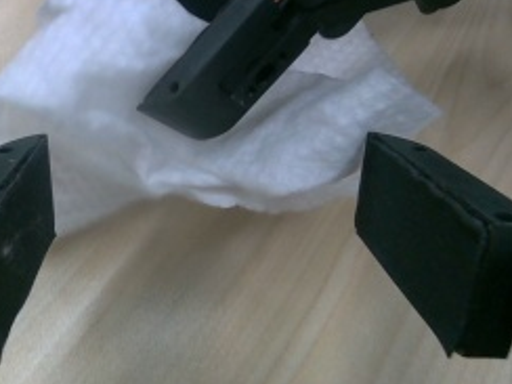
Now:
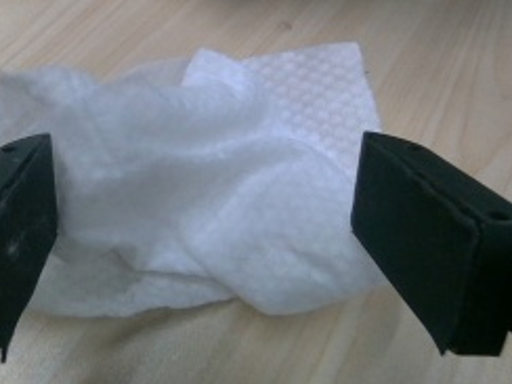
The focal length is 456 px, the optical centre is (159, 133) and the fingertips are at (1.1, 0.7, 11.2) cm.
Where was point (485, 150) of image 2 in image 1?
[467, 135]
